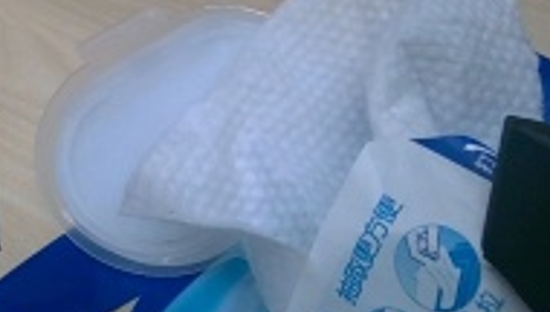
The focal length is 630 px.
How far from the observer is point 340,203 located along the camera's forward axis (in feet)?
0.42

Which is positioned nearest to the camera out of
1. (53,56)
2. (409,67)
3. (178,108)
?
(409,67)

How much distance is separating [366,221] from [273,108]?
47mm

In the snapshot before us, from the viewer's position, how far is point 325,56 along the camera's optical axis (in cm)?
17.0

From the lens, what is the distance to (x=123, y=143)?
0.16m

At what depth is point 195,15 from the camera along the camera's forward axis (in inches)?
7.08

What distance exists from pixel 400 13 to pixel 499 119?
35 mm

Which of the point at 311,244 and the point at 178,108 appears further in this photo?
the point at 178,108

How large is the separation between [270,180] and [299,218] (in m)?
0.01

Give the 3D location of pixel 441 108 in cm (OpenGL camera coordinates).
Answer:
(3.6, 1.1, -14.6)

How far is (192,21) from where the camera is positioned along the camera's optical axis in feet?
0.59

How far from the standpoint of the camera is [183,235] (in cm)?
15.4

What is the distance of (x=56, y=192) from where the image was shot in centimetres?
15.0

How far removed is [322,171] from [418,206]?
3.6 cm

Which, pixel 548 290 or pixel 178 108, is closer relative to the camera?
pixel 548 290

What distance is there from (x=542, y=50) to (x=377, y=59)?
0.17 meters

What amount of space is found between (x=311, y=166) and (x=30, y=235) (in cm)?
9.2

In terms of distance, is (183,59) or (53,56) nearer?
(183,59)

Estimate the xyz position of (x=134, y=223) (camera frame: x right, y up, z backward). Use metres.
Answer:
(-0.034, -0.016, -0.151)

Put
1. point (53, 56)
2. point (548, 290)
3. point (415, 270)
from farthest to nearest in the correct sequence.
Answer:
point (53, 56), point (415, 270), point (548, 290)

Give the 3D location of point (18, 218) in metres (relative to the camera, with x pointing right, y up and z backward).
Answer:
(-0.080, -0.020, -0.191)

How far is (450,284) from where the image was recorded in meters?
0.11

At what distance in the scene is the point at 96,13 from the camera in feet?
0.88
